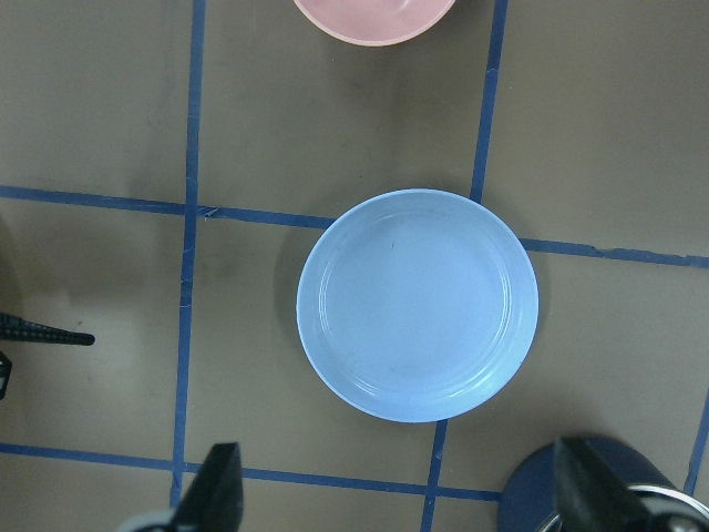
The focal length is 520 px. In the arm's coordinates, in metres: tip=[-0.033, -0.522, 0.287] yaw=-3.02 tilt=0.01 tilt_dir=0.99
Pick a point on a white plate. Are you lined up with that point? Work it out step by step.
White plate: pixel (417, 305)
Spot straight below the gripper: (373, 293)
Offset right in the image ~ 0.038 m
Offset up in the image ~ -0.012 m
Image right, in the arm's axes = (cos(yaw), sin(yaw)) = (cos(-3.02), sin(-3.02)) = (-0.993, -0.121)
Image up, in the arm's axes = (-sin(yaw), cos(yaw)) = (0.121, -0.993)
Move = offset right * image right + offset up * image up = 0.038 * (-0.993, -0.121) + (-0.012) * (0.121, -0.993) = (-0.039, 0.007) m
Target = tip + move = (-0.033, -0.522) + (-0.039, 0.007) = (-0.072, -0.515) m
Distance to move = sqrt((-0.039)**2 + 0.007**2) = 0.040 m
Lined up (within 0.02 m)? 0.040 >= 0.02, so no
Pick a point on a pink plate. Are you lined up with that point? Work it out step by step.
Pink plate: pixel (368, 22)
Spot straight below the gripper: (373, 293)
Offset right in the image ~ -0.001 m
Offset up in the image ~ 0.216 m
Image right, in the arm's axes = (cos(yaw), sin(yaw)) = (cos(-3.02), sin(-3.02)) = (-0.993, -0.121)
Image up, in the arm's axes = (-sin(yaw), cos(yaw)) = (0.121, -0.993)
Move = offset right * image right + offset up * image up = -0.001 * (-0.993, -0.121) + 0.216 * (0.121, -0.993) = (0.027, -0.214) m
Target = tip + move = (-0.033, -0.522) + (0.027, -0.214) = (-0.006, -0.736) m
Distance to move = sqrt(0.027**2 + (-0.214)**2) = 0.216 m
Lined up (within 0.02 m)? 0.216 >= 0.02, so no
